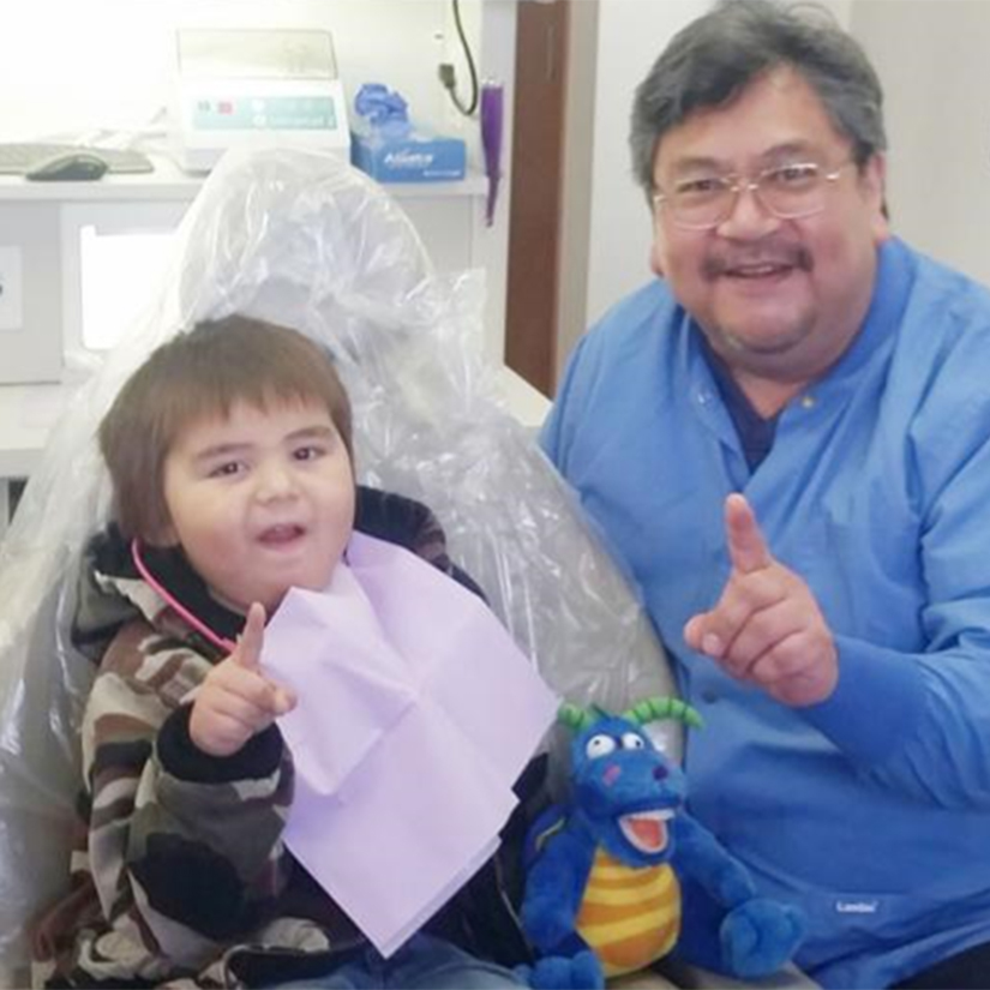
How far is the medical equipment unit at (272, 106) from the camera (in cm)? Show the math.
Opposite edges: (175, 103), (346, 103)
Actual size ≈ 22.7 cm
Apparent size = 346 − 175 = 171 px
Focal length ≈ 1900 px
Distance from the camera = focal length × actual size / apparent size = 1900 × 22.7 / 171 = 252.2 cm
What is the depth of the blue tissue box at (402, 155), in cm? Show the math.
Opposite edges: (351, 158), (466, 162)
Actual size ≈ 15.2 cm
Apparent size = √((466 − 351)² + (162 − 158)²) = 115 px
Distance from the camera = focal length × actual size / apparent size = 1900 × 15.2 / 115 = 251.1 cm
